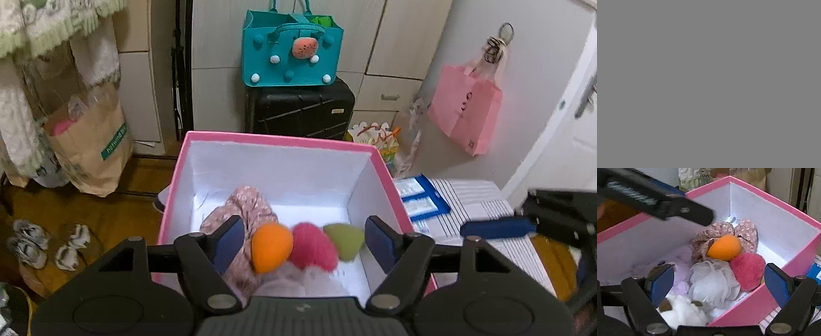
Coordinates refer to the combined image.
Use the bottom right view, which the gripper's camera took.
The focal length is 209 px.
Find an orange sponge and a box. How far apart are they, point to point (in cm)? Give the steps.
Orange sponge: pixel (724, 248), depth ≈ 31.0 cm
Box: pixel (777, 200), depth ≈ 30.7 cm
Offset in the image plane ≈ 10.8 cm
Depth offset = 31.0 - 30.7 = 0.3 cm
Total distance = √(offset in the image plane² + depth offset²) = √(10.8² + 0.3²) = 10.8 cm
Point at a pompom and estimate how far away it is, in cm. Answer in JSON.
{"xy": [748, 271], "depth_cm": 29.2}
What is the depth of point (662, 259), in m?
0.35
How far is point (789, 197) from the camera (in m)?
1.24
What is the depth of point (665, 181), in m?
1.55
